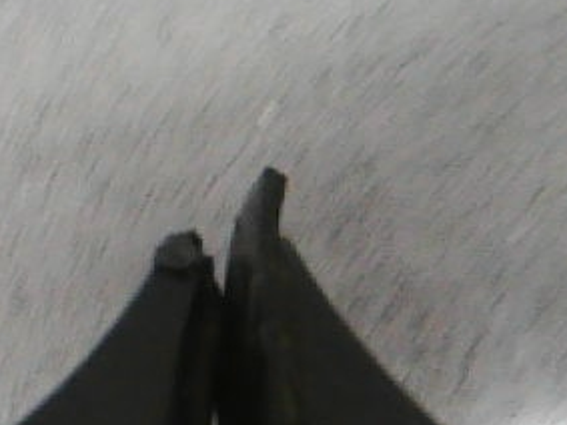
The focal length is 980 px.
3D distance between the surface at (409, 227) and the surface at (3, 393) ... 15 centimetres
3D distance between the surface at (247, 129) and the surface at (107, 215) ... 6 centimetres
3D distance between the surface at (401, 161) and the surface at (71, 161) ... 12 centimetres
